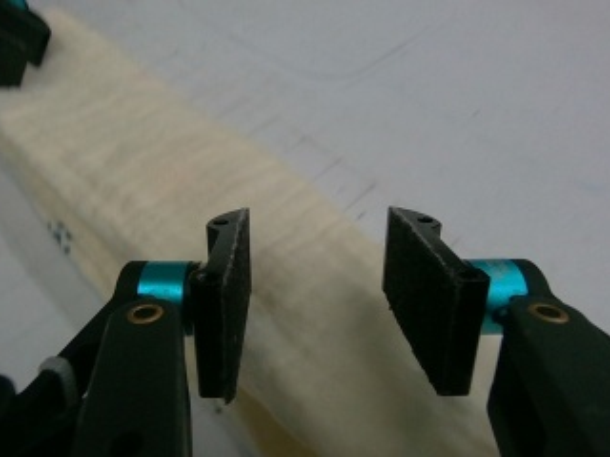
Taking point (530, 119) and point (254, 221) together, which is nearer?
point (254, 221)

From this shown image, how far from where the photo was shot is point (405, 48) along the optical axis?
9.23 inches

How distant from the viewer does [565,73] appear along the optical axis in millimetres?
227

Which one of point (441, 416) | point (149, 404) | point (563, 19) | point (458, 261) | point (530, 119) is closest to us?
point (149, 404)

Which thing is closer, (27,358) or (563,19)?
(27,358)

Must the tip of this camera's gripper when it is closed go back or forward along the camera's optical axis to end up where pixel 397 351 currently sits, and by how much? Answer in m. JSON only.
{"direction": "forward", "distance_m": 0.020}

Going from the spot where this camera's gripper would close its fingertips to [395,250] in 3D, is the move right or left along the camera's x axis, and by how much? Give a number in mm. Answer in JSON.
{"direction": "right", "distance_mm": 21}

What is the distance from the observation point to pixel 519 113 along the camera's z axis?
20.5 cm

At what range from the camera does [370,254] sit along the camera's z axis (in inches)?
6.05

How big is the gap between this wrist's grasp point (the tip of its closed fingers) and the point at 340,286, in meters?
0.037

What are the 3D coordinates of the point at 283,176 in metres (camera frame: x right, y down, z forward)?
(-0.009, -0.022, 0.174)

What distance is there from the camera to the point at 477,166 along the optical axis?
0.601 ft

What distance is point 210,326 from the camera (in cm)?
7.3

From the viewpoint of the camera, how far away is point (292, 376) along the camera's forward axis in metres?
0.126

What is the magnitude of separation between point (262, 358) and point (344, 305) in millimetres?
33

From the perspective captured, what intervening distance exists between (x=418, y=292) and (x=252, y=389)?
63 millimetres

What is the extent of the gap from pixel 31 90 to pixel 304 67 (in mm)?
135

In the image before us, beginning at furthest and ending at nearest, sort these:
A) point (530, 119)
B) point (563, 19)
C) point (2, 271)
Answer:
point (563, 19), point (530, 119), point (2, 271)

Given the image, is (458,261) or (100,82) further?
(100,82)

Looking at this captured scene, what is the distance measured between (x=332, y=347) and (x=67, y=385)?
87mm

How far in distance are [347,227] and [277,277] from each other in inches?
1.36

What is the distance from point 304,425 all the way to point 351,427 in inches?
0.53

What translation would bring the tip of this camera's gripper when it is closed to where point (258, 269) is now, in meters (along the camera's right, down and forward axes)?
(-0.018, 0.008, 0.034)

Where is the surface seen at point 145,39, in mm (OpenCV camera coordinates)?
(-91, -109, 230)

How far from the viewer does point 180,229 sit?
15.5cm

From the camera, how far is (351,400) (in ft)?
0.404

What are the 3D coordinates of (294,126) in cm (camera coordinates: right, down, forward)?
(-0.5, -4.7, 19.2)
